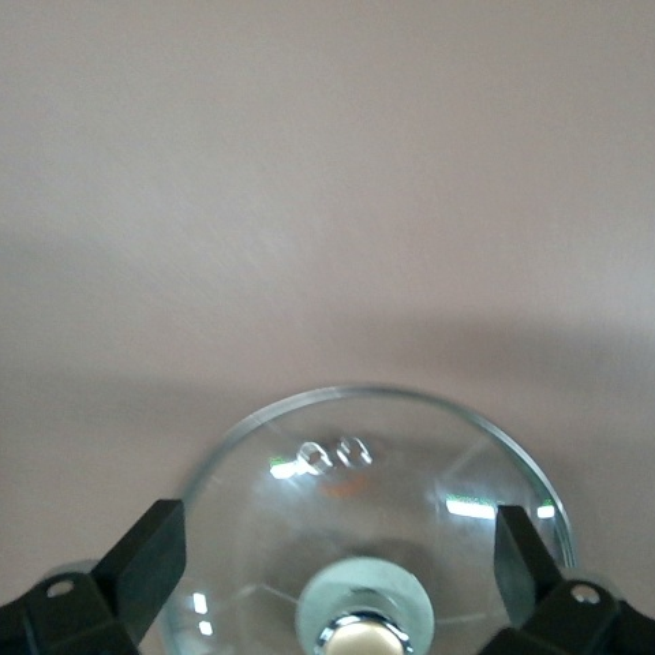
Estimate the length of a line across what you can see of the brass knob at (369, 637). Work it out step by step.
True size ≈ 3.2 cm
Opposite edges: (330, 637), (397, 637)
Size in pixels = 397 - 330 = 67 px
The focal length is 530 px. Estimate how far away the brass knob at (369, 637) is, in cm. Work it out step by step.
Distance = focal length × true size / size in pixels = 530 × 3.2 / 67 = 25.3 cm
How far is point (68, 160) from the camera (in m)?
0.286
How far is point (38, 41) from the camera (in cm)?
28.1
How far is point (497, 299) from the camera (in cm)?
29.4
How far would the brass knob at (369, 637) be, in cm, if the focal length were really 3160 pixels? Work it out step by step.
Distance = focal length × true size / size in pixels = 3160 × 3.2 / 67 = 150.9 cm
